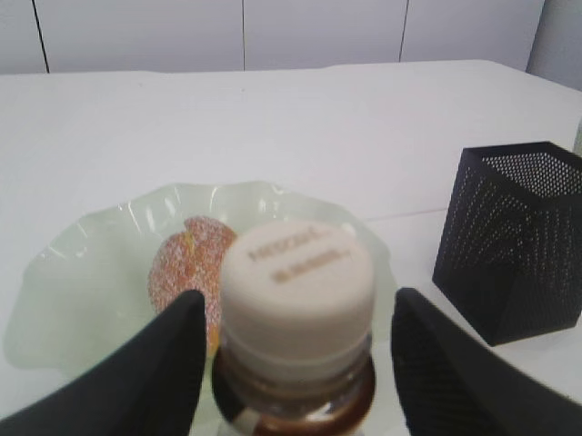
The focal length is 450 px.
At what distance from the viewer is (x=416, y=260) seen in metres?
0.373

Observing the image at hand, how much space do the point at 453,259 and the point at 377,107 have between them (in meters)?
0.461

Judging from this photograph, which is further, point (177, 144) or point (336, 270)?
point (177, 144)

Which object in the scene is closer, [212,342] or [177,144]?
[212,342]

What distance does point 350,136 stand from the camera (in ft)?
2.031

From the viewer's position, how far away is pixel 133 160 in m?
0.522

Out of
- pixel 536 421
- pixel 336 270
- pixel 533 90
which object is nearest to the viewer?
pixel 536 421

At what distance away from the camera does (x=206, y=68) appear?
101.0cm

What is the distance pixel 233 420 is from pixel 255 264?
35mm

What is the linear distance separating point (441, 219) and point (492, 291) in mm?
152

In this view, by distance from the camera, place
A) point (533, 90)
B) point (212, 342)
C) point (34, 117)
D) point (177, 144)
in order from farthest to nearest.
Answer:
point (533, 90)
point (34, 117)
point (177, 144)
point (212, 342)

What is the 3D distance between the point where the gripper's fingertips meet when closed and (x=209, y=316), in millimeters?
135

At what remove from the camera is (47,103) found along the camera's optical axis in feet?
2.271

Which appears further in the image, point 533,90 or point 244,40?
point 244,40

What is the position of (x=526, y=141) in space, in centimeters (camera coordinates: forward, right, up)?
(62.5, 32.6, 8.6)

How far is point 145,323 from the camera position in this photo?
0.290m

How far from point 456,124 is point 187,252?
53.3 centimetres

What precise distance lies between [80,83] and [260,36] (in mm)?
412

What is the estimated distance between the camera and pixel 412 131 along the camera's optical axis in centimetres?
64.5

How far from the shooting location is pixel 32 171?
489mm

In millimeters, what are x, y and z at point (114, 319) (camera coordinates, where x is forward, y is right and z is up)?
(284, -112, -73)

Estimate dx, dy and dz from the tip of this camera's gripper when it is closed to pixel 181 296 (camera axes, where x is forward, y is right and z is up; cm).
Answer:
(-0.9, -3.0, 0.8)

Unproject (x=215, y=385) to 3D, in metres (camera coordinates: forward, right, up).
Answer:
(0.098, -0.017, -0.040)

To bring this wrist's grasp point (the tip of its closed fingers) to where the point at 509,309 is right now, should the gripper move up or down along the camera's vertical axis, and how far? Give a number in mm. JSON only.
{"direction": "down", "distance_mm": 34}

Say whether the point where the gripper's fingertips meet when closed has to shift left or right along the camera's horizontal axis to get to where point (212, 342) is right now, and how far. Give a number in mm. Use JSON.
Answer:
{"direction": "left", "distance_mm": 45}

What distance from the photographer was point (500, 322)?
0.286m

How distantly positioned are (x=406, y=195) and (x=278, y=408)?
1.331ft
